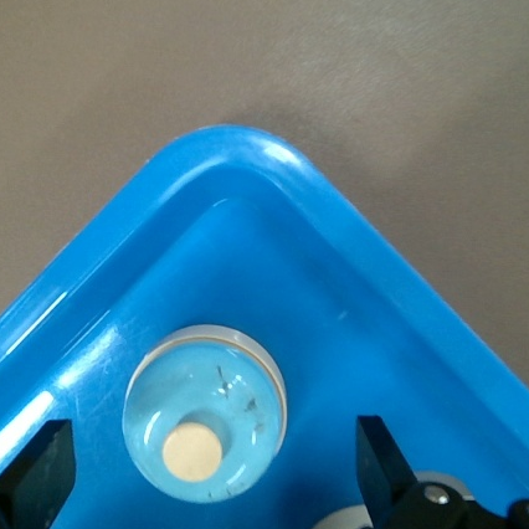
how far from the bell are the gripper tips right now ~0.3 in
